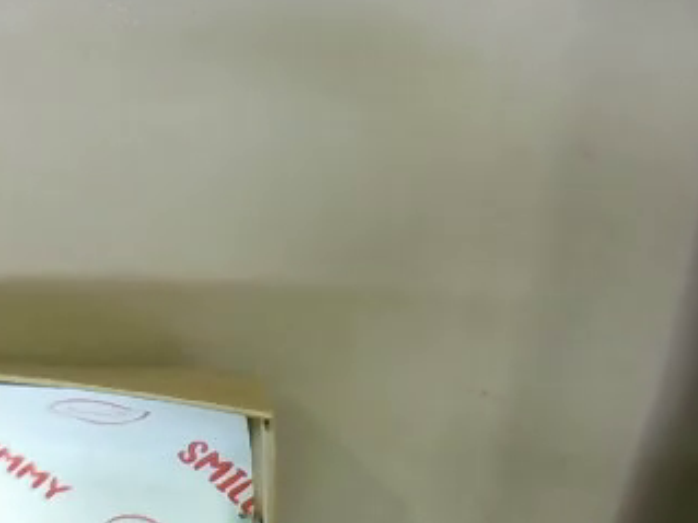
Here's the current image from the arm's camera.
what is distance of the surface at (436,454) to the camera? 15.9 centimetres
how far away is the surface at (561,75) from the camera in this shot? 13.3 centimetres
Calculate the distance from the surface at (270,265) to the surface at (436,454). 5.3 centimetres
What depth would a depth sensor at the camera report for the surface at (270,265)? 14.4 centimetres
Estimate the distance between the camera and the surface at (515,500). 16.5 centimetres
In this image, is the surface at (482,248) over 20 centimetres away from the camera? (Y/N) N
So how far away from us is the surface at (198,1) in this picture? 12.7 centimetres
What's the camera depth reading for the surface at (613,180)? 14.0 centimetres
